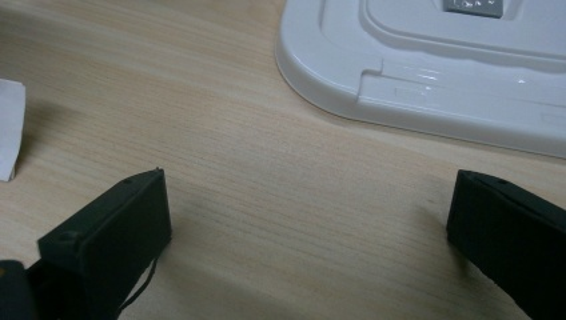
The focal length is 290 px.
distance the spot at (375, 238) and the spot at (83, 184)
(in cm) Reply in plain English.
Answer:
They're about 10.7 cm apart.
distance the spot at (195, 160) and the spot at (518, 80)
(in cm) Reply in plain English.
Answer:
They're about 13.6 cm apart.
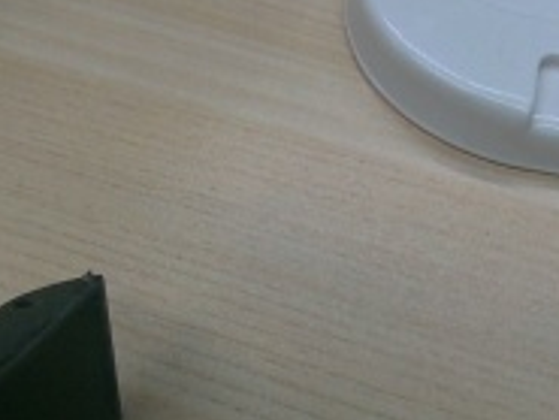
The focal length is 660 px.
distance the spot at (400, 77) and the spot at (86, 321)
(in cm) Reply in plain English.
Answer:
They're about 7.1 cm apart.
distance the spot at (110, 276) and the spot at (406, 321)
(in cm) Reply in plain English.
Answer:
They're about 5.0 cm apart.
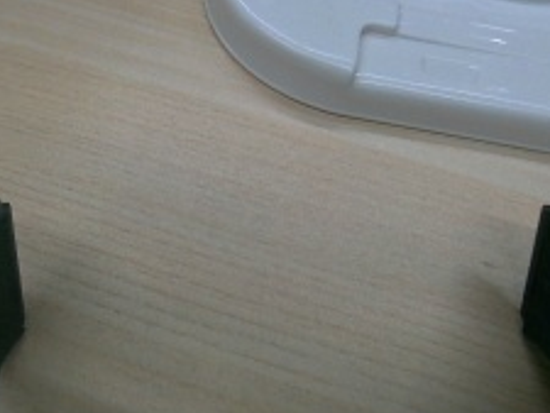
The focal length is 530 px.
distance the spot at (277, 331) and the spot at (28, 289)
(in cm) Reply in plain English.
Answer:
They're about 4.8 cm apart.
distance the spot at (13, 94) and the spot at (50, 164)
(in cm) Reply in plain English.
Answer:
They're about 2.2 cm apart.
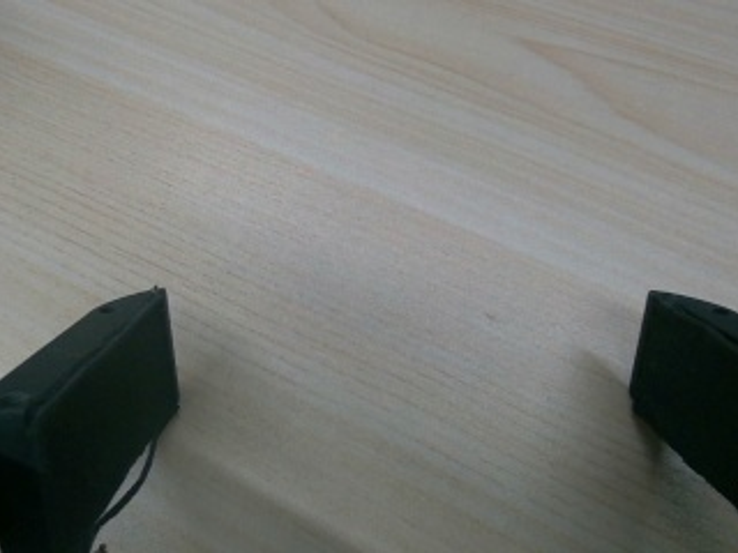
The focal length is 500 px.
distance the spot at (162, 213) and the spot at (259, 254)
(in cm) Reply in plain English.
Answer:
They're about 2.7 cm apart.
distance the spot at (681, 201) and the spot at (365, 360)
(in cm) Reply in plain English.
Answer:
They're about 8.7 cm apart.
